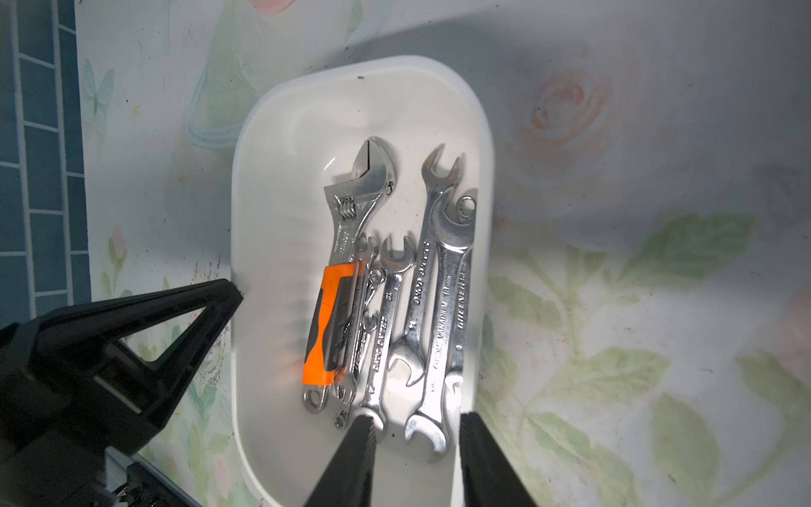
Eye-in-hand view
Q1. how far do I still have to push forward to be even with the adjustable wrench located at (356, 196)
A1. 14.7 centimeters

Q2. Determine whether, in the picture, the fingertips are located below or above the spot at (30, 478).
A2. Above

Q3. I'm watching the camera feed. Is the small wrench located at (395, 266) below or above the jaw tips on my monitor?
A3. Above

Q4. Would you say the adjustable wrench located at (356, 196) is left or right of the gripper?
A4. Left

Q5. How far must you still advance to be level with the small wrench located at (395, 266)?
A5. 11.5 centimeters

